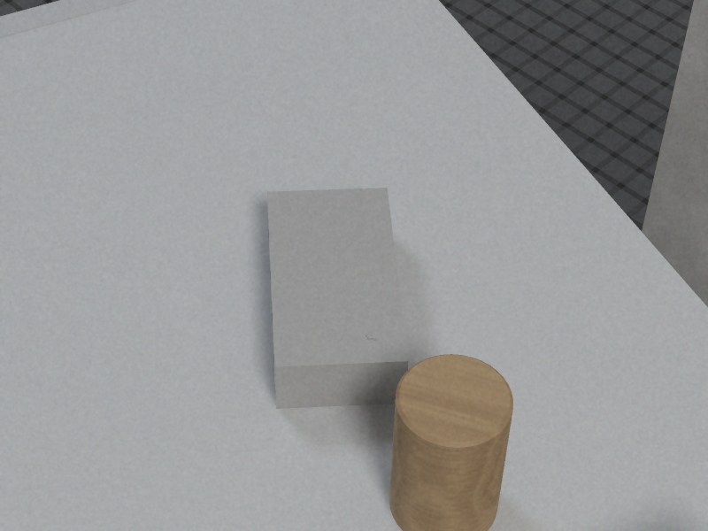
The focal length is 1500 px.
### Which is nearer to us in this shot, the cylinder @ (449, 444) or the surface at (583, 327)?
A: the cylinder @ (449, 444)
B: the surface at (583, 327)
A: the cylinder @ (449, 444)

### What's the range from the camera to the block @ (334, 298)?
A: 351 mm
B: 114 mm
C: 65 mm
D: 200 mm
A: 351 mm

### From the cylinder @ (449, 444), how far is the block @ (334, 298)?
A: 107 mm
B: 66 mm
B: 66 mm

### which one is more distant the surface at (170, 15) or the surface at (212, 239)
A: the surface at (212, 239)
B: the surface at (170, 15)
B: the surface at (170, 15)

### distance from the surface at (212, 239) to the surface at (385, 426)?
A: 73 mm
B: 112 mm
A: 73 mm

